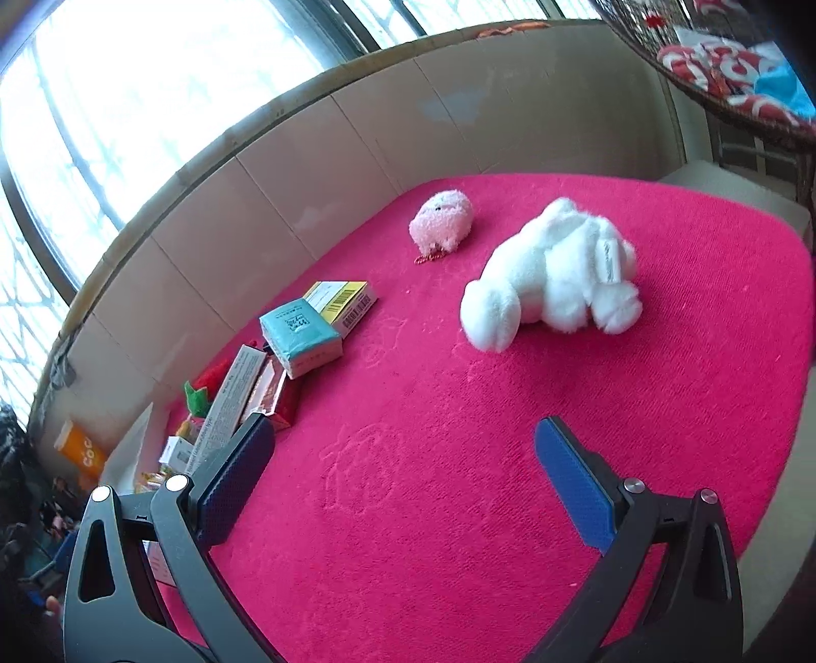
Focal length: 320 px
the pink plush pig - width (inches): 2.5
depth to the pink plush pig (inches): 10.7
